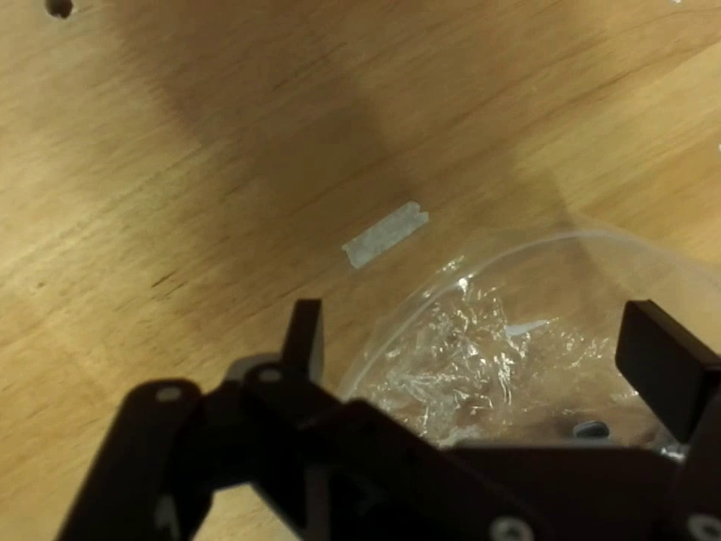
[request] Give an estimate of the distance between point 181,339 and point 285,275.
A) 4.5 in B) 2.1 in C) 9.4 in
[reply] B) 2.1 in
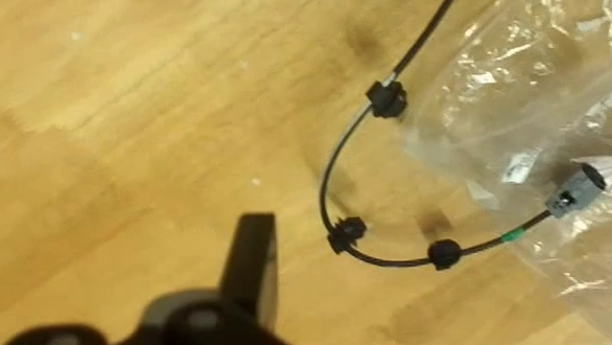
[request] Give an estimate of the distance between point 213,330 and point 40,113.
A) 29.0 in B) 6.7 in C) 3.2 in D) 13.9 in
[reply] D) 13.9 in
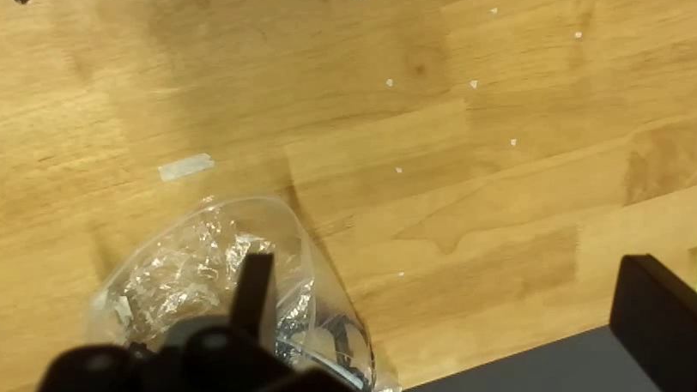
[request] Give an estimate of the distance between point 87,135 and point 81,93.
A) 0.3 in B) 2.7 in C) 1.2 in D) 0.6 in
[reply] C) 1.2 in
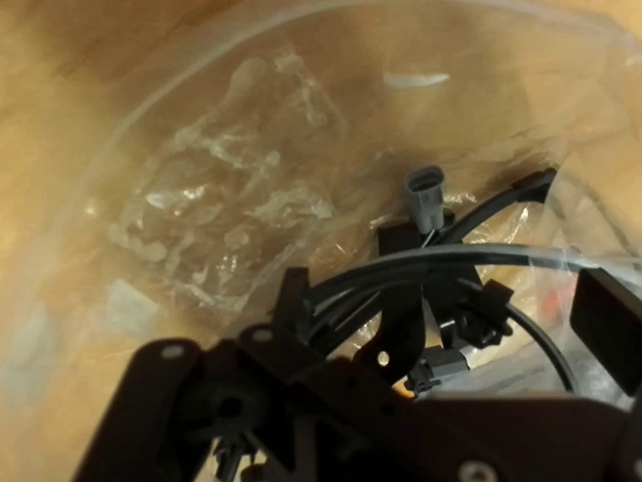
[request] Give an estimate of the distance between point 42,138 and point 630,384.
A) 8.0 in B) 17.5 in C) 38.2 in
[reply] A) 8.0 in
